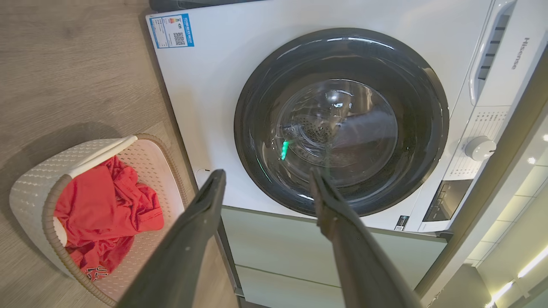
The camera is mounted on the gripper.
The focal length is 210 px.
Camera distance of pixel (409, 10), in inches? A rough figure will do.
14 inches.
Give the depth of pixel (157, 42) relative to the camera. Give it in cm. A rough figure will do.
51 centimeters.
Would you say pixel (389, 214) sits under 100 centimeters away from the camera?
Yes.
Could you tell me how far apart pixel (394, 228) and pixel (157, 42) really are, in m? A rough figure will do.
0.83 meters.
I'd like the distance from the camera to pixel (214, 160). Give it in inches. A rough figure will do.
26 inches.
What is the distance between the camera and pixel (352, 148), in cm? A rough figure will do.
53 centimeters.
